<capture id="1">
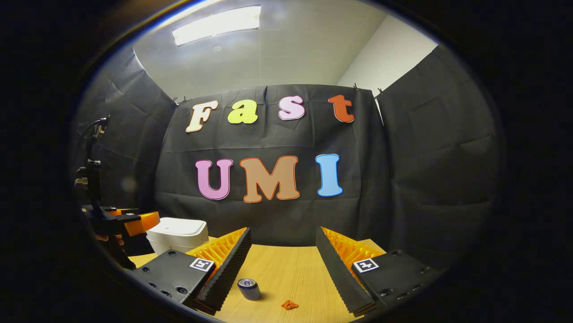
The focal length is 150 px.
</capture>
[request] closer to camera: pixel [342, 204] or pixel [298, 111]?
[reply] pixel [342, 204]
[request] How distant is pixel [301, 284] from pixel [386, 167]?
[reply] 90.9 centimetres
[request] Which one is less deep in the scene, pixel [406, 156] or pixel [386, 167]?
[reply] pixel [406, 156]
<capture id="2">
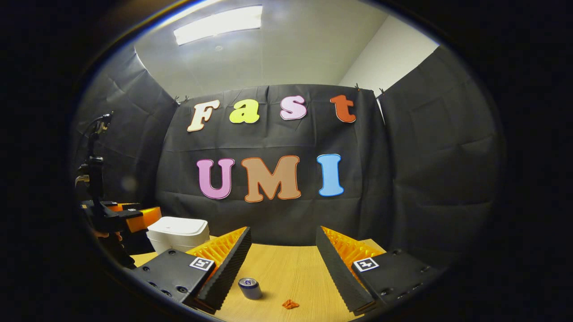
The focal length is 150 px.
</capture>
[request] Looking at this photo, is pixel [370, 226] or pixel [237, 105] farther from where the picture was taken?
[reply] pixel [237, 105]
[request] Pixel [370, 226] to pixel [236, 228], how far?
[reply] 83.6 centimetres
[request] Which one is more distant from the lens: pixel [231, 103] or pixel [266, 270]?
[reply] pixel [231, 103]
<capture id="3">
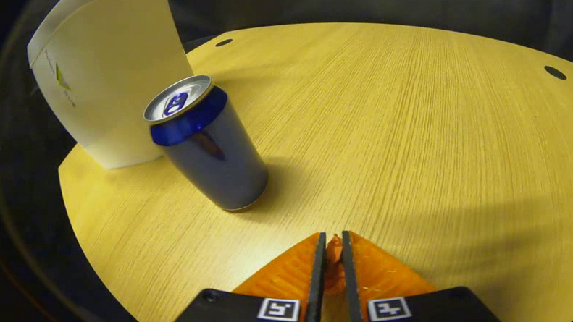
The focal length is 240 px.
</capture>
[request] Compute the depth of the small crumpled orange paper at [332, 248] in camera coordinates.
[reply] 13.1 centimetres
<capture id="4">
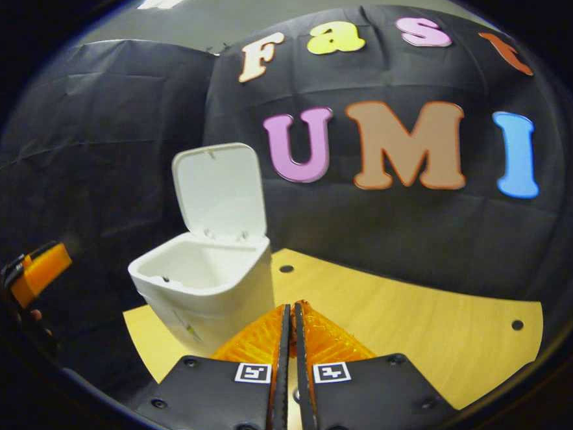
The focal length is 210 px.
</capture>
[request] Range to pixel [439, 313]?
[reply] 37.6 centimetres
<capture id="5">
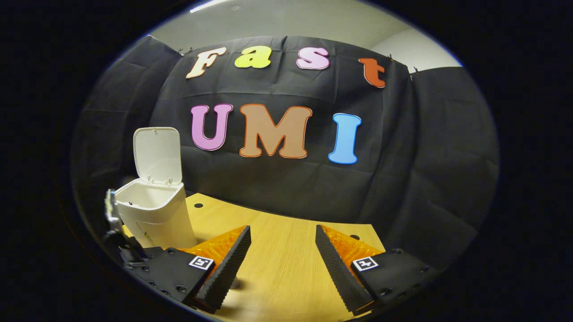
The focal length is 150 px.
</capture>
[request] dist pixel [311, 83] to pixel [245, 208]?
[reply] 80.9 centimetres
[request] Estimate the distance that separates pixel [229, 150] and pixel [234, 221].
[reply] 39.5 centimetres
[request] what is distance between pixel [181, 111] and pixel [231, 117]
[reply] 40.8 centimetres
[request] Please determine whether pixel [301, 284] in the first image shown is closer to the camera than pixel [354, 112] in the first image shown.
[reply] yes
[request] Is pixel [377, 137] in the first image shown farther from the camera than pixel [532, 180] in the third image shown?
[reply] yes
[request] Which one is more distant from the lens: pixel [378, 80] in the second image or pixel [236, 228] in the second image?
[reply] pixel [378, 80] in the second image
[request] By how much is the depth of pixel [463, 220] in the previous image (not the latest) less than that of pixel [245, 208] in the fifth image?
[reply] 30.2 centimetres
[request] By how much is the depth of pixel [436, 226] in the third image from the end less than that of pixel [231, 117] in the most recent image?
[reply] 53.7 centimetres
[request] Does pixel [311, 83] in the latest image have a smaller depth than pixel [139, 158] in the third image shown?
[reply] no
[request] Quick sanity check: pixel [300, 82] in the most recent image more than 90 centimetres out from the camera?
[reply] no
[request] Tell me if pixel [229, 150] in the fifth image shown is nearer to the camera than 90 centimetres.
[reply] yes
